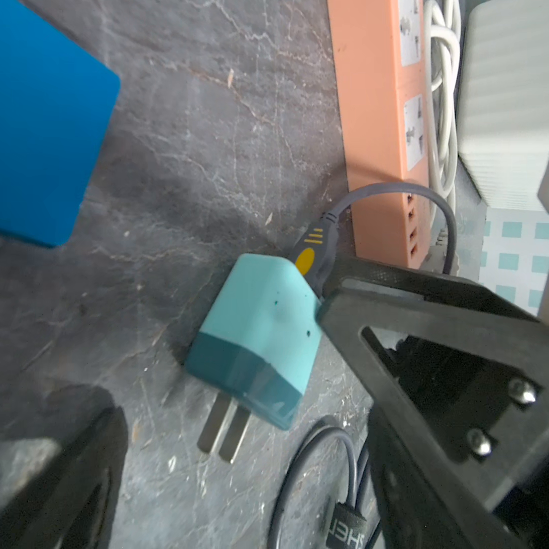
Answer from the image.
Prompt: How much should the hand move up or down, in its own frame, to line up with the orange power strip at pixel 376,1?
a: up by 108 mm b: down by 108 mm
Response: a

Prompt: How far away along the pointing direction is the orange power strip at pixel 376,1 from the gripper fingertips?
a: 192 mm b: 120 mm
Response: b

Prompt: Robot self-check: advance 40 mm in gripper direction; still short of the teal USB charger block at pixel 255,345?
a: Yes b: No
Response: b

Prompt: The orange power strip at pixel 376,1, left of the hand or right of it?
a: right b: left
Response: a

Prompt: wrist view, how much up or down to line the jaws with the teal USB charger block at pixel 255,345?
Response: Up by 11 mm

